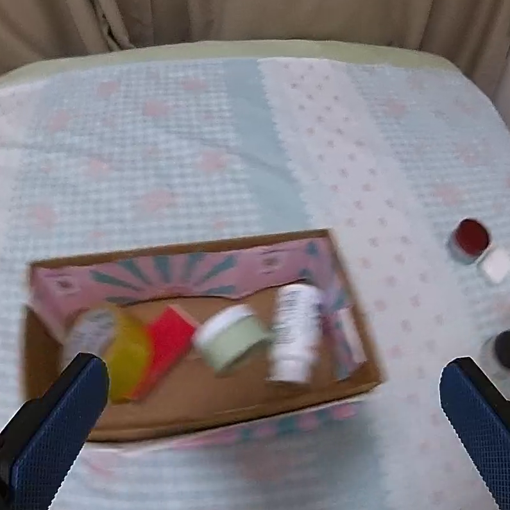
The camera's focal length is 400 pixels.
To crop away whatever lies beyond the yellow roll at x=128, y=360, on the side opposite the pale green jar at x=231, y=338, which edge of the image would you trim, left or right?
Left.
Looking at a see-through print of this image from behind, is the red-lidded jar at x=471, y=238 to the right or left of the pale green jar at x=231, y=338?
Left.
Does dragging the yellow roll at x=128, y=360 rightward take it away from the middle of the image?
No.
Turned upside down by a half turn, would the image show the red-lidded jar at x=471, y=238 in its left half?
Yes.
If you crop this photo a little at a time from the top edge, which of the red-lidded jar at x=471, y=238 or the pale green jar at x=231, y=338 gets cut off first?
The red-lidded jar.
